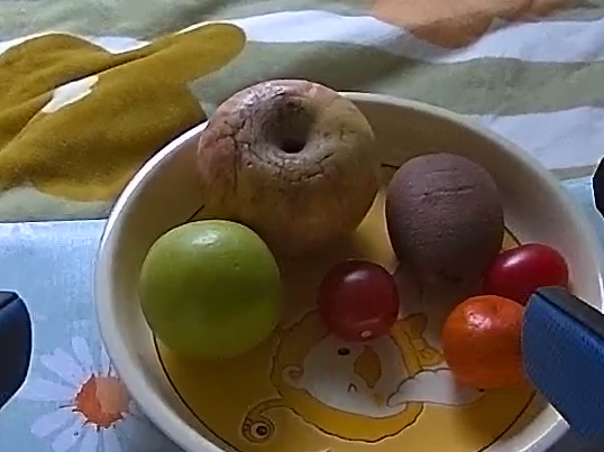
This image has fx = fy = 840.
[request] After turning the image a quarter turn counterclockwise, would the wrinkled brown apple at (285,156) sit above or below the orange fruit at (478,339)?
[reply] below
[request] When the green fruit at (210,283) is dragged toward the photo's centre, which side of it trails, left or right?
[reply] left
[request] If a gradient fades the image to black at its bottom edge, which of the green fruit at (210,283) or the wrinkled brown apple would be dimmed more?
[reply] the green fruit
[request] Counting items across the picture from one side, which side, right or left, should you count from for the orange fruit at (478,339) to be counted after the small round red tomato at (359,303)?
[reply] left
